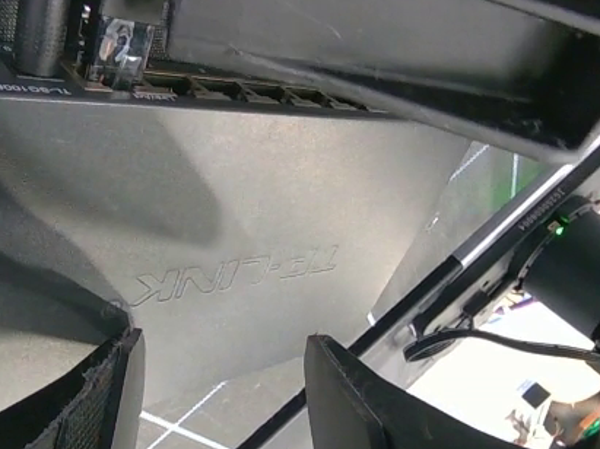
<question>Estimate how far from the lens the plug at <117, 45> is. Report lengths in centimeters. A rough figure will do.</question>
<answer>11 cm</answer>
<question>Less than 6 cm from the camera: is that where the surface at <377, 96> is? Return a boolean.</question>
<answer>false</answer>
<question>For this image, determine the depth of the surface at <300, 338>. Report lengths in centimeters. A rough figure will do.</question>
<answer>21 cm</answer>
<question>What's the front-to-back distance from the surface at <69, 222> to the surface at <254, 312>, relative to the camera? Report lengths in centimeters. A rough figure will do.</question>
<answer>7 cm</answer>
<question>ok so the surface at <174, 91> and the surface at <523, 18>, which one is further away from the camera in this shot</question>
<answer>the surface at <174, 91></answer>
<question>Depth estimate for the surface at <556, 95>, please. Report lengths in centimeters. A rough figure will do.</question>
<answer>11 cm</answer>
